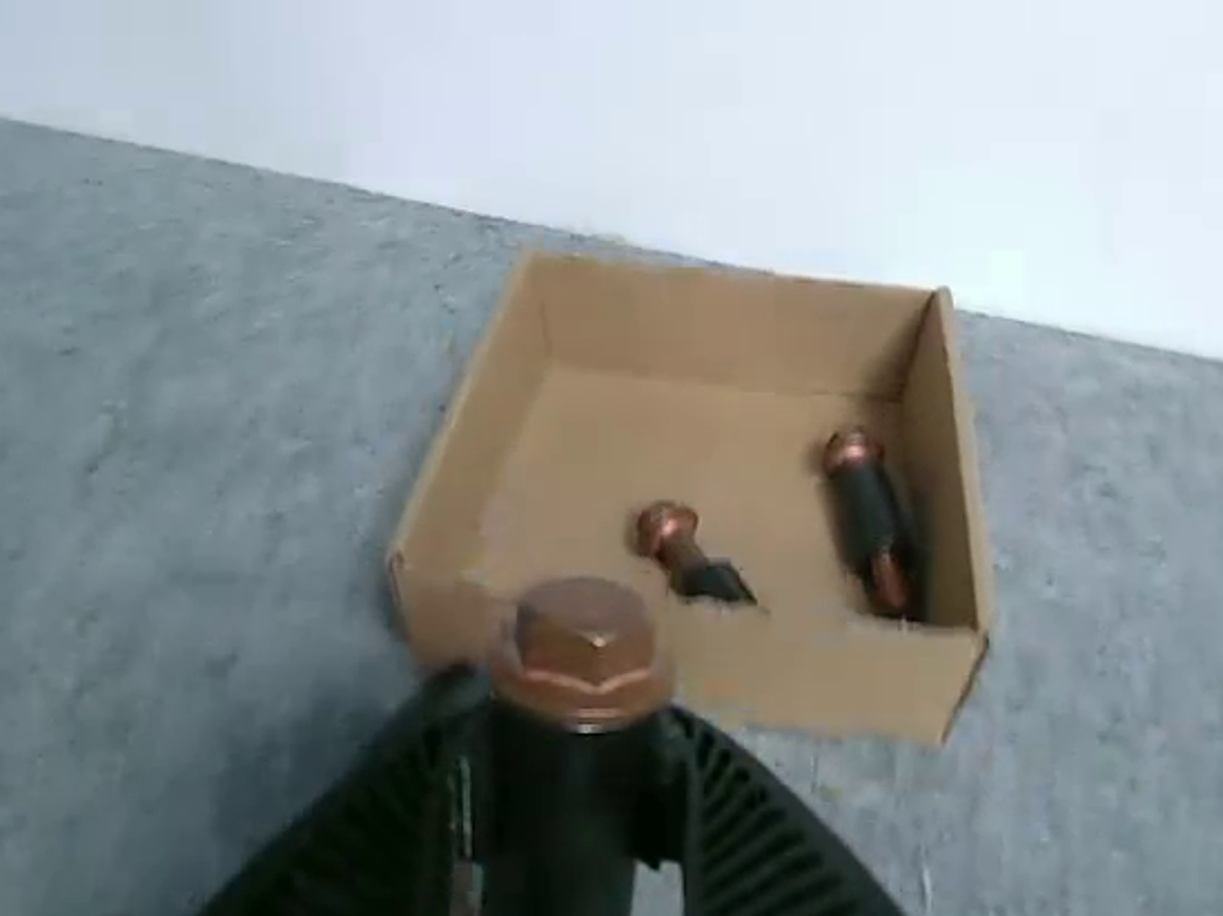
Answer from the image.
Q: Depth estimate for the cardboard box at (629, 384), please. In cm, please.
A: roughly 38.4 cm
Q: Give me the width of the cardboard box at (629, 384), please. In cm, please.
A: roughly 15.1 cm
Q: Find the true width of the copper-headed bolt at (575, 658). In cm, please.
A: roughly 1.9 cm
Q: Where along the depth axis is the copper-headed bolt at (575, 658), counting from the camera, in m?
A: roughly 0.110 m
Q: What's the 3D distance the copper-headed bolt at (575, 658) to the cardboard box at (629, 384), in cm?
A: roughly 28.3 cm
